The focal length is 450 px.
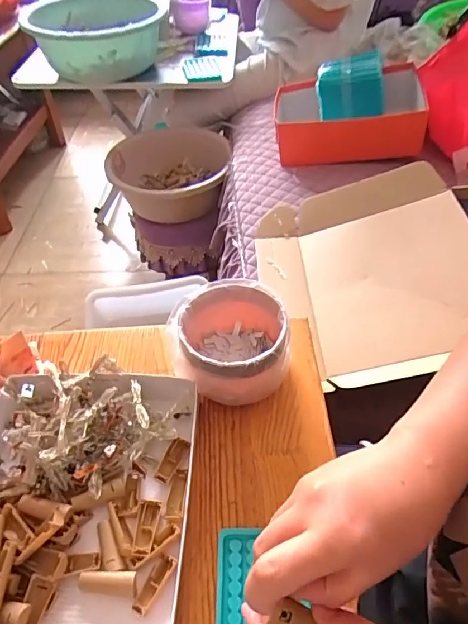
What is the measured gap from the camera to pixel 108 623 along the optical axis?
357 millimetres

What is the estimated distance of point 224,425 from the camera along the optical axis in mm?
475

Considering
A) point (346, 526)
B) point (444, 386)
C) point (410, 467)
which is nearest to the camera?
point (346, 526)

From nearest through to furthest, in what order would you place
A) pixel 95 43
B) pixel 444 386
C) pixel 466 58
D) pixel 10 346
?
pixel 444 386 → pixel 10 346 → pixel 466 58 → pixel 95 43

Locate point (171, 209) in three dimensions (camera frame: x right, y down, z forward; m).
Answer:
(-0.159, -0.255, 1.155)

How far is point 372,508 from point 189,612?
22.6 centimetres

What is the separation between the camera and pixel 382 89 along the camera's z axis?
1.035 m

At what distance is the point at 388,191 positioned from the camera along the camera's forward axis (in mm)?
800

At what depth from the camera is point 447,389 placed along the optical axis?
1.036 ft

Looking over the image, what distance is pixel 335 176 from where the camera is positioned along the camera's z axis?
1012mm

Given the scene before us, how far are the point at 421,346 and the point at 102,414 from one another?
416mm

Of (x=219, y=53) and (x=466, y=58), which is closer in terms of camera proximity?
(x=466, y=58)

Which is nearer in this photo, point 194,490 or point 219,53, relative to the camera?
point 194,490

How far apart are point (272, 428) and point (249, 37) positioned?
138.3 centimetres

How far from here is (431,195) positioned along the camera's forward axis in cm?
78.3

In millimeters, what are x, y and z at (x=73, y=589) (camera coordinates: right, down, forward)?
(-139, 242, 373)

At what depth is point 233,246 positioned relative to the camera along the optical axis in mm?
865

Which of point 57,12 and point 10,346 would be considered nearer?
point 10,346

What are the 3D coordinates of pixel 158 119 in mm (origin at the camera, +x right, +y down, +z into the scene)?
(-286, -716, 1734)

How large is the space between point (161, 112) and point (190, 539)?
5.327 ft

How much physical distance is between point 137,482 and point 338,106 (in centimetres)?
95.2

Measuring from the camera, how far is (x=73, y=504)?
0.406 meters

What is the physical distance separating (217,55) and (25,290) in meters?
0.932
